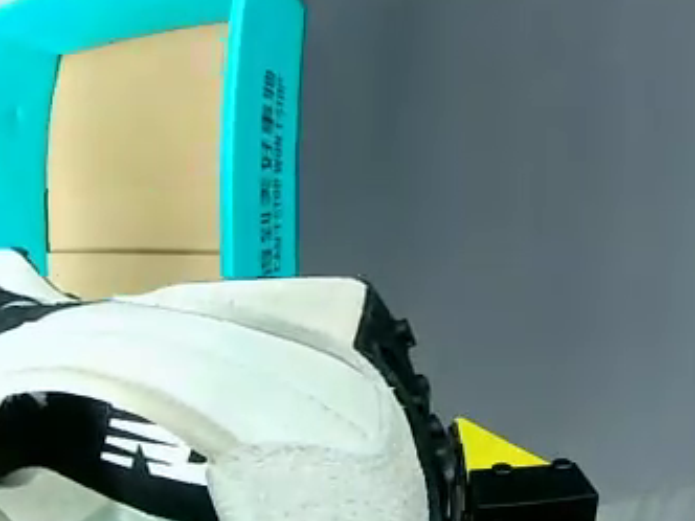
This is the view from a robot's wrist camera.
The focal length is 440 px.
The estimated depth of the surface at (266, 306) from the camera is 11.3 centimetres.
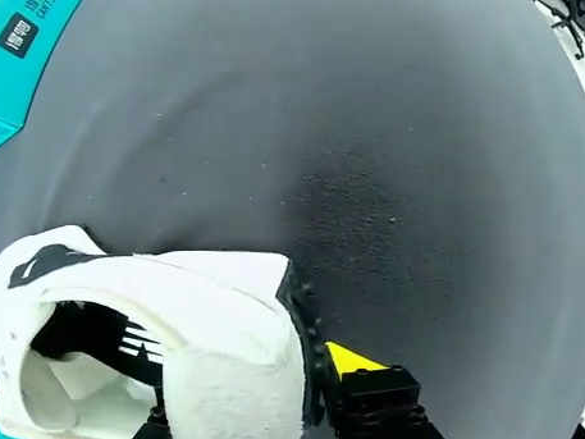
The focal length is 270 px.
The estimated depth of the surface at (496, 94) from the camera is 14.9 centimetres.
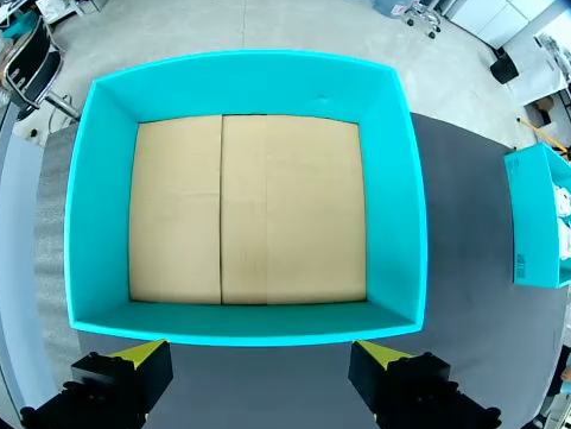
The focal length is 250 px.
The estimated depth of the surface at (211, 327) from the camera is 21.8 centimetres.
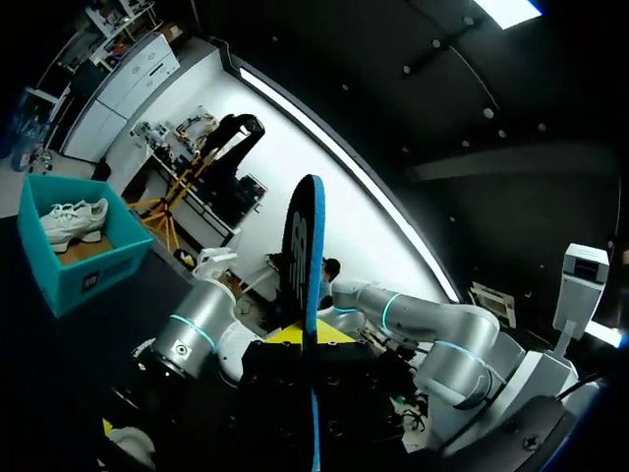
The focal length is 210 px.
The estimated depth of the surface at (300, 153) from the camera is 296.7 centimetres.
